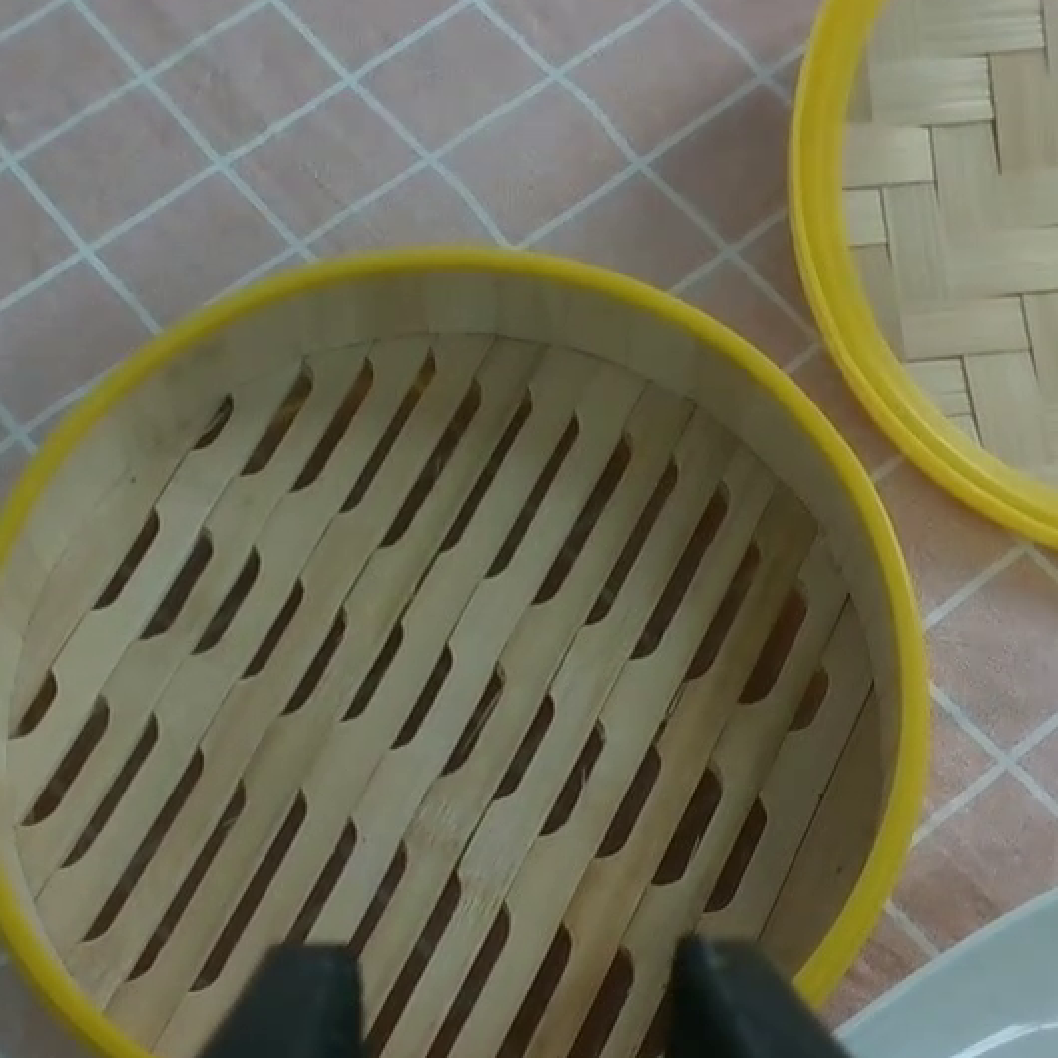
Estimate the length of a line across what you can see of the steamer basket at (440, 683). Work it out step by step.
Physical span ≈ 22.2 cm
Edge pixels: (1, 515), (884, 902)
Span in pixels = sqrt((884 - 1)^2 + (902 - 515)^2) = 964 px
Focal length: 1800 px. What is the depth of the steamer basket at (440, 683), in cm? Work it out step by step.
Distance = focal length * physical span / span in pixels = 1800 * 22.2 / 964 = 41.5 cm
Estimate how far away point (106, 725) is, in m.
0.438
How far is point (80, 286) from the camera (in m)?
0.520
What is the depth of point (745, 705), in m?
0.432
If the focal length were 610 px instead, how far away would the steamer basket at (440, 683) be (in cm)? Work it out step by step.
Distance = focal length * physical span / span in pixels = 610 * 22.2 / 964 = 14.0 cm
